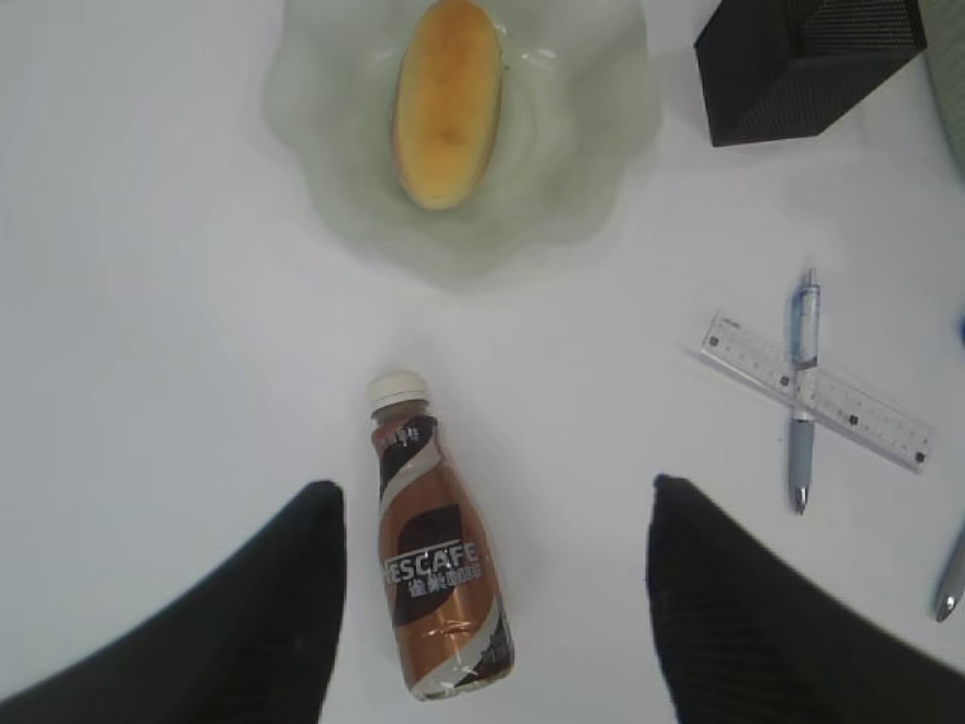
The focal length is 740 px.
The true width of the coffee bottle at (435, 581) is five centimetres.
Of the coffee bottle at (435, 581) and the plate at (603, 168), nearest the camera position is the coffee bottle.
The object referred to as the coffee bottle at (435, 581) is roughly sixteen centimetres long.
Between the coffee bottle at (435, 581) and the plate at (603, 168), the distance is twenty-five centimetres.
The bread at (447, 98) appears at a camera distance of forty centimetres.
